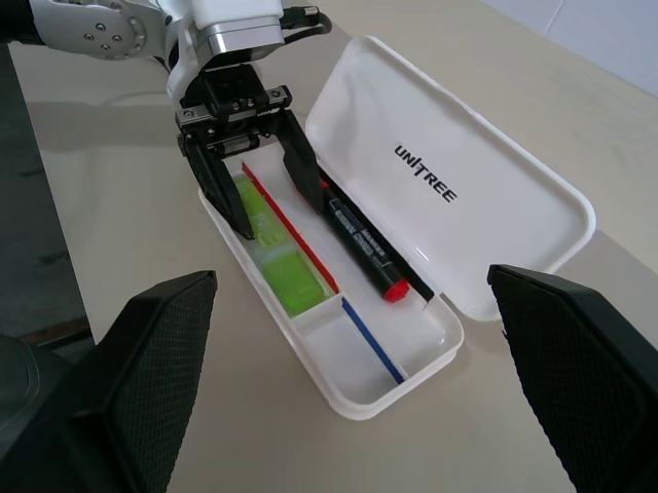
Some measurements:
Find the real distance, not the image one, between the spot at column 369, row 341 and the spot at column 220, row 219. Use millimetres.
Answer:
The distance separating the spot at column 369, row 341 and the spot at column 220, row 219 is roughly 128 millimeters.
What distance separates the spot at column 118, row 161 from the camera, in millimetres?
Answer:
The spot at column 118, row 161 has a depth from the camera of 313 millimeters.
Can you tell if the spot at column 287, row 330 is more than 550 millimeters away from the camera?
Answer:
no
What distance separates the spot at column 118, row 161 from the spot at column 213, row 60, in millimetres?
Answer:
The spot at column 118, row 161 and the spot at column 213, row 60 are 147 millimeters apart.
